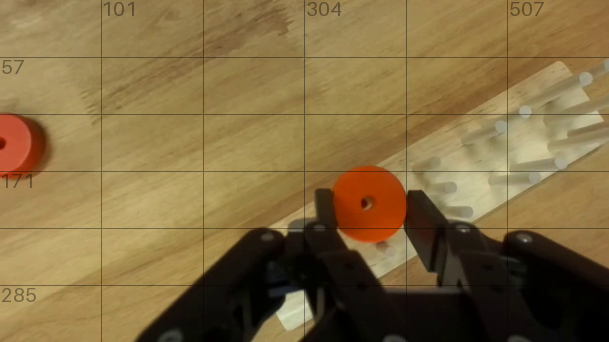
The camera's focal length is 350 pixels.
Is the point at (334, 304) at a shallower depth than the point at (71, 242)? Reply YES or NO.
YES.

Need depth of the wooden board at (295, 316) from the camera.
Approx. 7.4 in.

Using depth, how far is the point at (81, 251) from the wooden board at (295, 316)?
Approx. 5.0 in.

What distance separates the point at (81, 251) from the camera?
Approx. 7.8 in.

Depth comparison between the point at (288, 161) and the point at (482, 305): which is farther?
The point at (288, 161).

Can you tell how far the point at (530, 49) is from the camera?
Approx. 8.5 in.

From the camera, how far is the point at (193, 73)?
Approx. 8.3 in.

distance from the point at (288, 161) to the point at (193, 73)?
Approx. 3.1 in.

